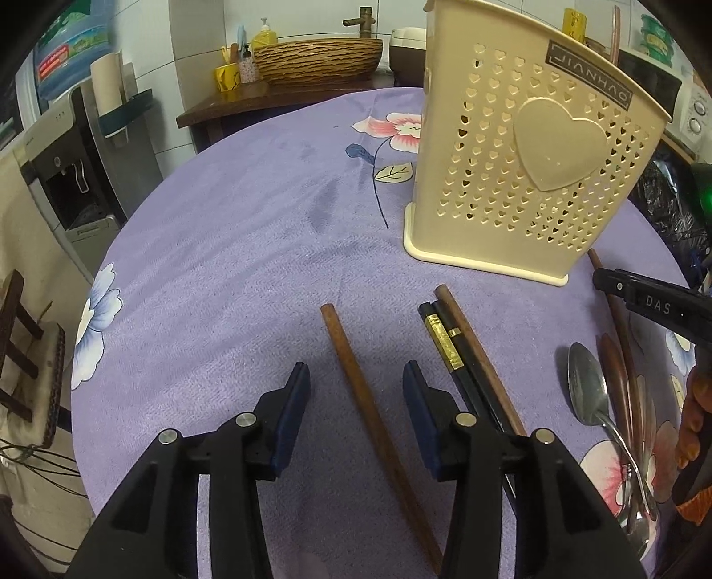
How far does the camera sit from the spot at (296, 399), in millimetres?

Maybe 94 millimetres.

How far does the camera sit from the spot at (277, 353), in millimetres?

Maybe 133 millimetres.

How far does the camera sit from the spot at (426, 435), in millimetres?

Maybe 74 millimetres.

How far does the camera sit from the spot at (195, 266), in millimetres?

Maybe 165 millimetres.

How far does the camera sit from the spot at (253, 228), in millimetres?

Maybe 186 millimetres.

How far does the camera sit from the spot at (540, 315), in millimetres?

Maybe 150 millimetres.

